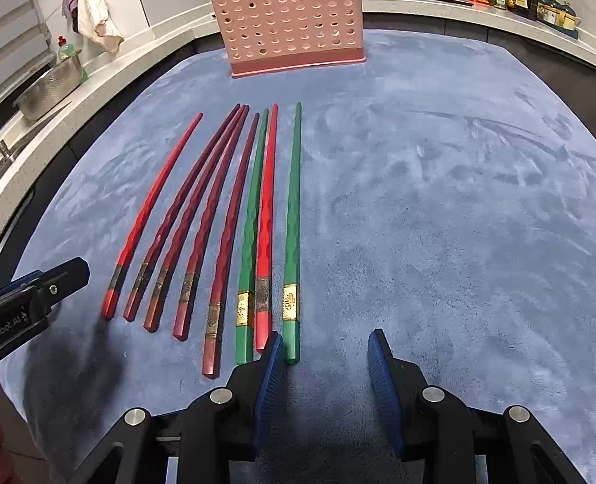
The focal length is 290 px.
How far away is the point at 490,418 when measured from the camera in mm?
61

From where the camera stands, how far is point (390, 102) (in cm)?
25.3

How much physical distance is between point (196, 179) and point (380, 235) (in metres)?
0.16

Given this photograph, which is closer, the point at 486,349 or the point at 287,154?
the point at 486,349

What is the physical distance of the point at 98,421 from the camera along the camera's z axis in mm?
124

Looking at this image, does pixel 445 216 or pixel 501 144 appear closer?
pixel 445 216

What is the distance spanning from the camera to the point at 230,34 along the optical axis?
1.023 ft

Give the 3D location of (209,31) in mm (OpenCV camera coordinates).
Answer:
(-263, -596, 642)

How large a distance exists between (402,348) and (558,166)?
218 mm

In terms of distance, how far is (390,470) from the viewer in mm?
91

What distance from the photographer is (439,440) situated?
52 millimetres

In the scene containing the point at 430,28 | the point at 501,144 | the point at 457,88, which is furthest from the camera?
the point at 430,28

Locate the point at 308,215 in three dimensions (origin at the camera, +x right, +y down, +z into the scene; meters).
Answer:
(0.007, -0.017, 0.182)

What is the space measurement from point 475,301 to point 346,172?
0.398ft

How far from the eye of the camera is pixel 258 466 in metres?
0.10

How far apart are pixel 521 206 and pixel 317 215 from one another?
0.460 feet

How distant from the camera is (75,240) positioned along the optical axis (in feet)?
0.75

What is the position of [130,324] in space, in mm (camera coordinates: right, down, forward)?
(-109, 50, 161)

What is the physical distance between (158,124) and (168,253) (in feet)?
0.77

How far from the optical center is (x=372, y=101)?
258mm

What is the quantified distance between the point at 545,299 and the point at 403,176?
12.2 cm

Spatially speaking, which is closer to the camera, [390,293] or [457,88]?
[390,293]

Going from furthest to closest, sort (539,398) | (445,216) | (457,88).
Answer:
1. (457,88)
2. (445,216)
3. (539,398)
